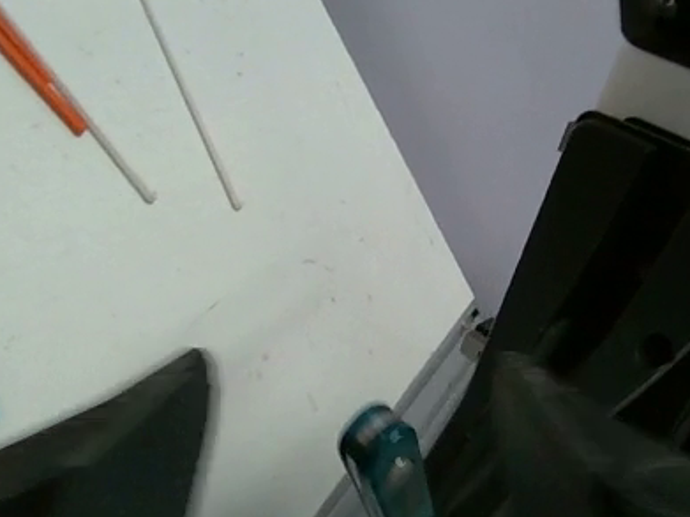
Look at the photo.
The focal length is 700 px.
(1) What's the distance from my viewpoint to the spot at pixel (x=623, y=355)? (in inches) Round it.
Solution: 7 in or so.
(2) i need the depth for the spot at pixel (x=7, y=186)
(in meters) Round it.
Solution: Its depth is about 0.37 m.
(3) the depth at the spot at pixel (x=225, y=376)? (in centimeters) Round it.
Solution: The spot at pixel (x=225, y=376) sits about 45 cm away.
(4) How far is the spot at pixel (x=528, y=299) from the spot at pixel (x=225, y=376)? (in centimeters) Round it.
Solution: It comes to 30 cm.
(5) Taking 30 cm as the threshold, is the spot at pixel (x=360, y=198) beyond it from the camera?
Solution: Yes
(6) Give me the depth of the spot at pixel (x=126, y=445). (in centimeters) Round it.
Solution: 10 cm or so.
